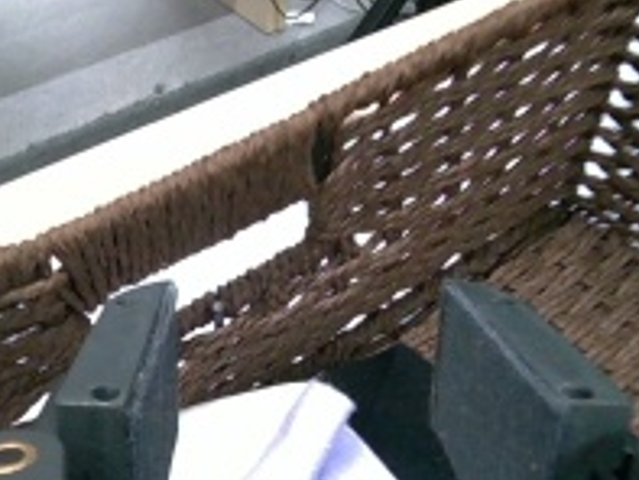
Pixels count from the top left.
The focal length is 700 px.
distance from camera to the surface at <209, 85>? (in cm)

around 156.6cm

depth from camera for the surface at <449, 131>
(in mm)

around 248mm

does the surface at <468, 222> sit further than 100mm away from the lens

yes

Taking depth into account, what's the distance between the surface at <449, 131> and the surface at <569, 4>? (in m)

around 0.060m

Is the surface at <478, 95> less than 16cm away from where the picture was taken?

no

